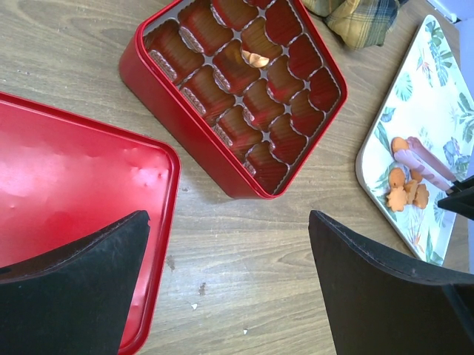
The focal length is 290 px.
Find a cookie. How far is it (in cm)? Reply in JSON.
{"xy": [397, 175], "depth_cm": 47.8}
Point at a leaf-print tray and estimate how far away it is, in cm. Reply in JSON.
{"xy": [428, 106], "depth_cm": 57.2}
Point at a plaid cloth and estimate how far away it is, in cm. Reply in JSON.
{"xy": [363, 22], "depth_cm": 39.4}
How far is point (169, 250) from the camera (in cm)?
27.1
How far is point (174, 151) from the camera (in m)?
0.268
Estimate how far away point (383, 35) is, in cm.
40.6
